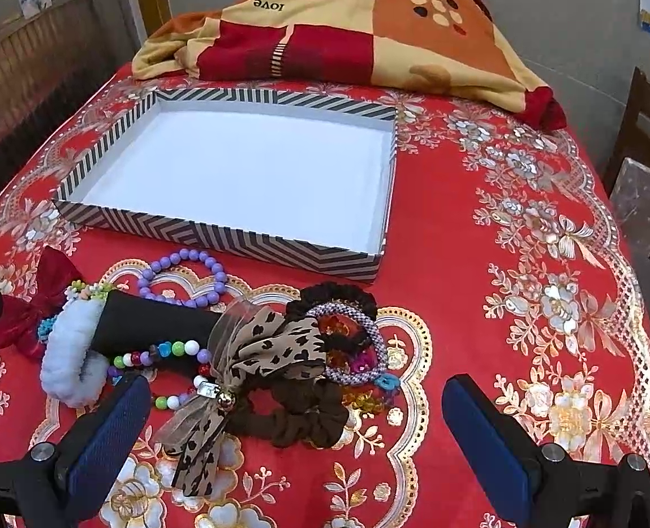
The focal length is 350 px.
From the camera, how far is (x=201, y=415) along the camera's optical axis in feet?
0.62

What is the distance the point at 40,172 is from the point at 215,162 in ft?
0.93

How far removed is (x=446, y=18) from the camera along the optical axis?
1.610ft

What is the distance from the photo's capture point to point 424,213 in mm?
324

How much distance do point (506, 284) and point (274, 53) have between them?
43.1 centimetres

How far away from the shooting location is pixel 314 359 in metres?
0.17

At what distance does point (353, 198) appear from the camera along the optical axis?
326 millimetres

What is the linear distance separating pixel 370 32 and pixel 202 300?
478 mm

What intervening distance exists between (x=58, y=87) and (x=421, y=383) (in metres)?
0.81

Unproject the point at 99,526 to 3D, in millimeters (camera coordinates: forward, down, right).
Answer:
(148, 179, -148)

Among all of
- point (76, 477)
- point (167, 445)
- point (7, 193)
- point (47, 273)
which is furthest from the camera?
point (7, 193)

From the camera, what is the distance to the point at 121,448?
0.255ft

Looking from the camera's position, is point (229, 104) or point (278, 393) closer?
point (278, 393)

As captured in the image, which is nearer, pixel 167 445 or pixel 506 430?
pixel 506 430

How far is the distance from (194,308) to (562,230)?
0.38 m

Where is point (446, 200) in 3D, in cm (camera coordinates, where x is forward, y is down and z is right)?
(33.6, -6.4, 12.4)

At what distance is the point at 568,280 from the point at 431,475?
0.23 m

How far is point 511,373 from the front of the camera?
0.23 m

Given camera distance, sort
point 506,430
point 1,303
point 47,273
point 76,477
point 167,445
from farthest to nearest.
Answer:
point 47,273 > point 167,445 > point 1,303 > point 506,430 > point 76,477

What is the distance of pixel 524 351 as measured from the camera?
0.798 ft

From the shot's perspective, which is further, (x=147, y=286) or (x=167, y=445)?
(x=147, y=286)

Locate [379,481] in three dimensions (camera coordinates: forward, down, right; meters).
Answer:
(0.189, 0.136, 0.038)

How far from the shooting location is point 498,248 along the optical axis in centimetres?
30.3
